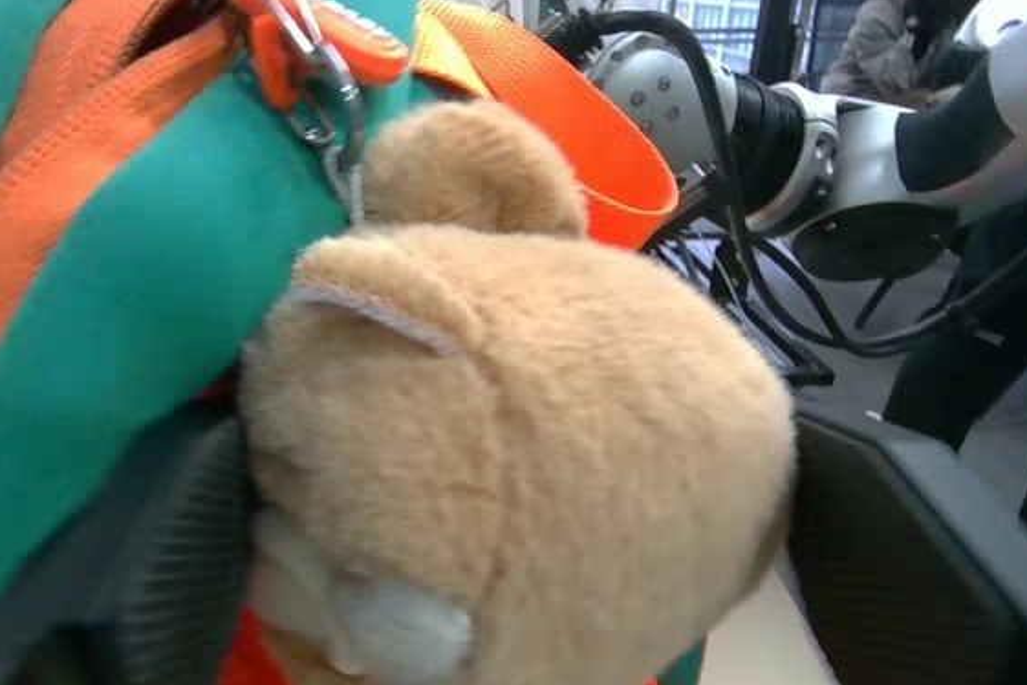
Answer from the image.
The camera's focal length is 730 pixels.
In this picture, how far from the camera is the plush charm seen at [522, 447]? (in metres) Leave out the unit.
0.071
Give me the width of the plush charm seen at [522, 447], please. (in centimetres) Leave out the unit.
7.0
